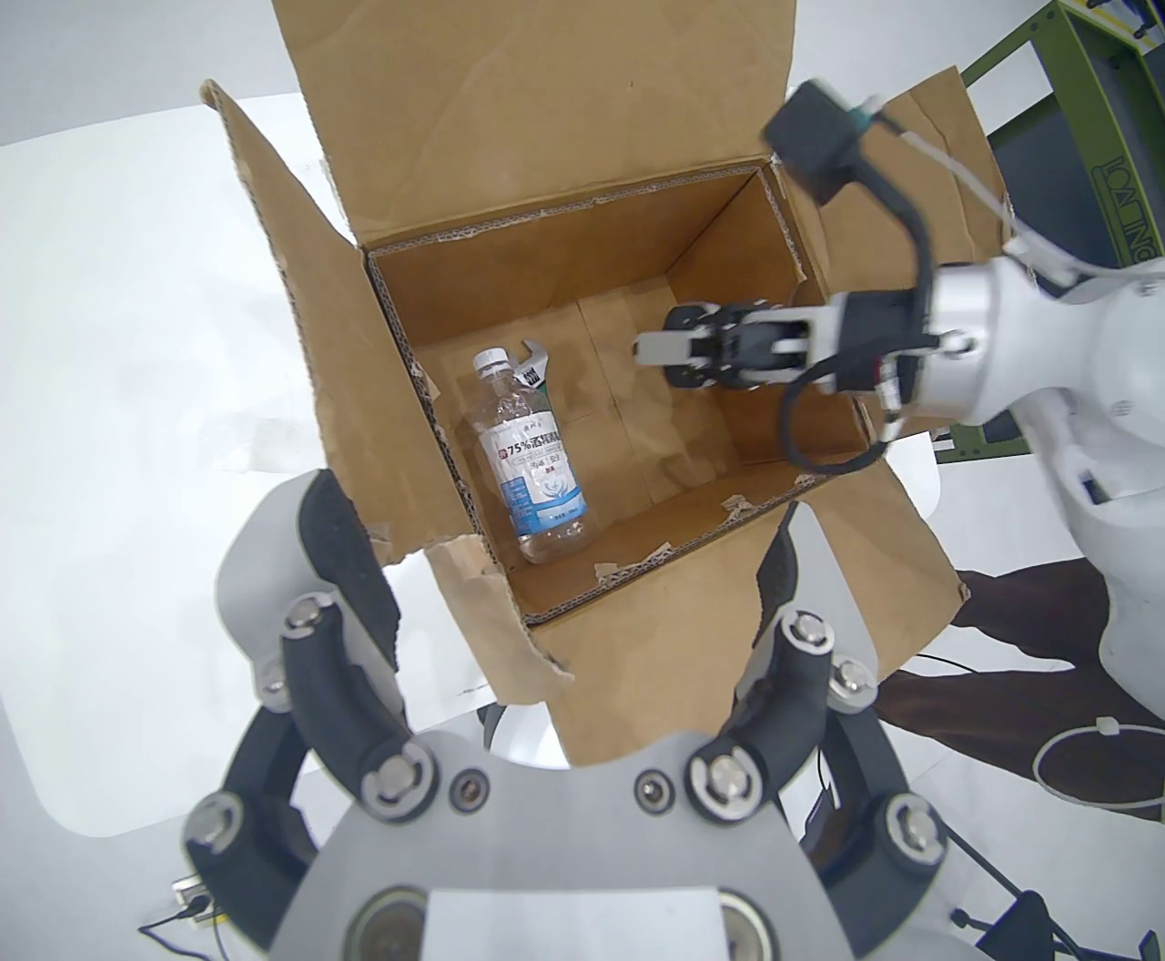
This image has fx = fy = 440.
**Question:** How long is the blue-and-white label at <528, 459> in actual size?
**Answer:** Approximately 91 mm.

**Question:** I need the width of the blue-and-white label at <528, 459>.
**Answer:** It measures about 59 mm.

**Question:** Tell me the distance from the viewpoint to the blue-and-white label at <528, 459>.
**Answer:** 347 mm from the camera.

